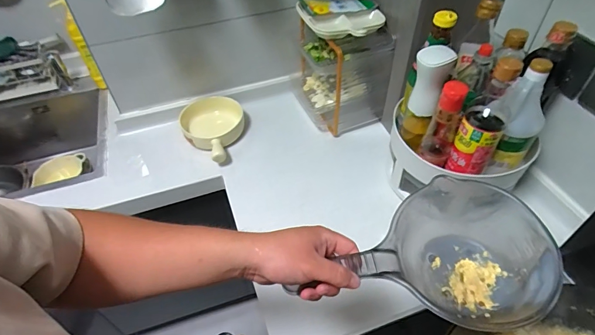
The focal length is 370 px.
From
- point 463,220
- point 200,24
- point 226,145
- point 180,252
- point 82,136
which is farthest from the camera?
point 82,136

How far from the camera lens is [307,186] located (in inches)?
35.97

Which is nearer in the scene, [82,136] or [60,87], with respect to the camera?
[60,87]

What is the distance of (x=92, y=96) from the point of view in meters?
0.999

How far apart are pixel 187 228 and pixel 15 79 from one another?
88.0 centimetres

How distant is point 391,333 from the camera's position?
1.887ft

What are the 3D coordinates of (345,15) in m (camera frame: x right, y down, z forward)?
(0.096, -0.302, 0.726)

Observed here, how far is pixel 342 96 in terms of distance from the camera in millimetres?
796

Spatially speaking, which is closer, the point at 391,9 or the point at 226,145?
the point at 391,9

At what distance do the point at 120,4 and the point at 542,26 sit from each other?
70.1 centimetres

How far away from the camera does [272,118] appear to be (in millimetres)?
913

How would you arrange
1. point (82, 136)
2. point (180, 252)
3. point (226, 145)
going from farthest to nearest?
point (82, 136) > point (226, 145) > point (180, 252)

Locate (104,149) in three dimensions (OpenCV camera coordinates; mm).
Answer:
(-442, -41, 833)

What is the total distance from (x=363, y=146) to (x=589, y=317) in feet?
1.770

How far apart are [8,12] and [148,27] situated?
50.3 cm

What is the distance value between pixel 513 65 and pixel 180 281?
0.478m

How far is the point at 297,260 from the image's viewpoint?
0.356 metres

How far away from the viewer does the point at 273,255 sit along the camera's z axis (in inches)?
14.09

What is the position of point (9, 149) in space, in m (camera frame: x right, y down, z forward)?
(-0.821, -0.052, 1.035)

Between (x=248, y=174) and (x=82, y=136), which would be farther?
(x=82, y=136)

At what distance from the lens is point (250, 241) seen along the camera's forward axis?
1.202ft

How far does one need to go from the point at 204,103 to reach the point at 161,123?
0.364ft

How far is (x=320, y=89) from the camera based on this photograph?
2.824ft
